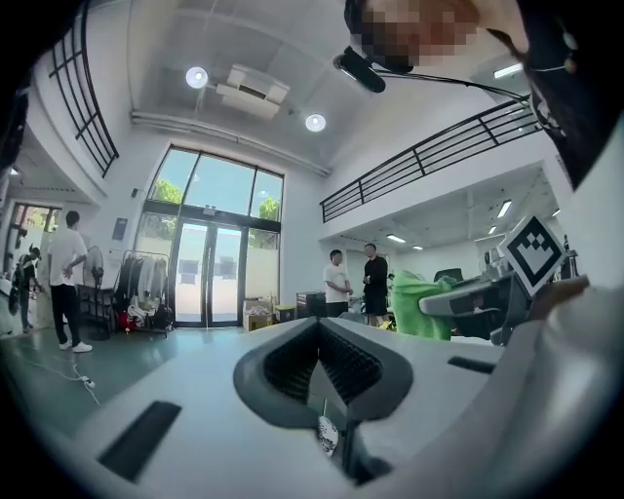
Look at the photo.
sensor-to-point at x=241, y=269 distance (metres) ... 3.25
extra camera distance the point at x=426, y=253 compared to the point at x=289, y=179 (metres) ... 1.48
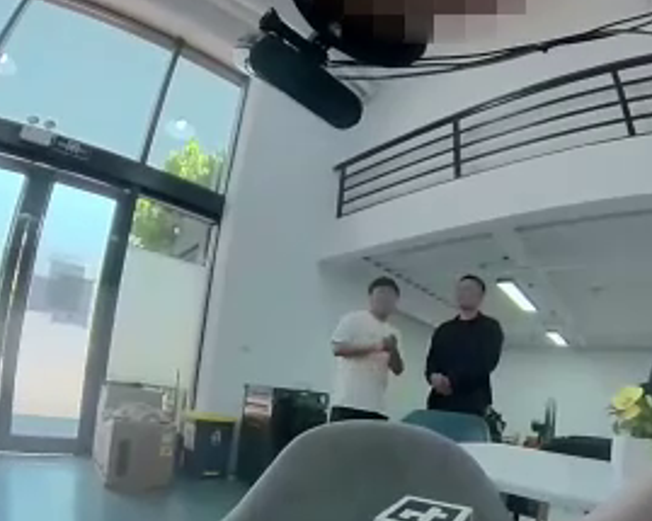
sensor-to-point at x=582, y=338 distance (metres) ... 5.76
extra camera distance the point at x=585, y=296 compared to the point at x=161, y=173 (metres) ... 0.99
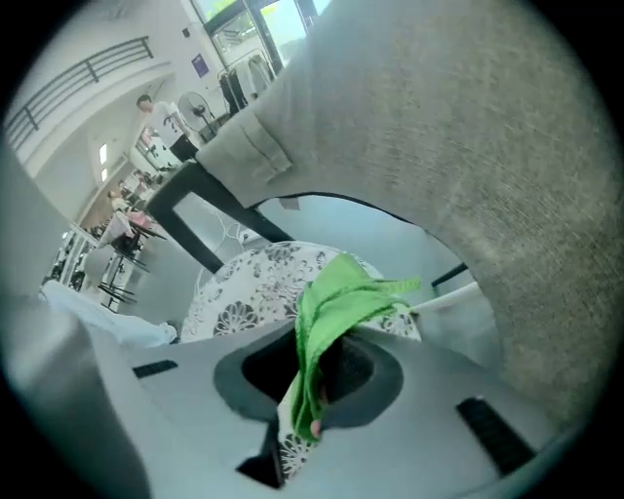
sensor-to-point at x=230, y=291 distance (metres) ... 0.24
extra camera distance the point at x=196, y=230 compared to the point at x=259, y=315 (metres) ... 1.13
